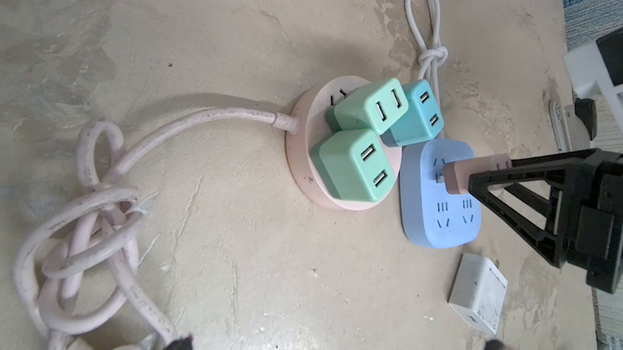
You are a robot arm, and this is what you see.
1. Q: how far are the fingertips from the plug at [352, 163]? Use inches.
Around 4.4 inches, I'd say.
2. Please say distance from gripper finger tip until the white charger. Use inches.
Around 12.0 inches to the white charger.
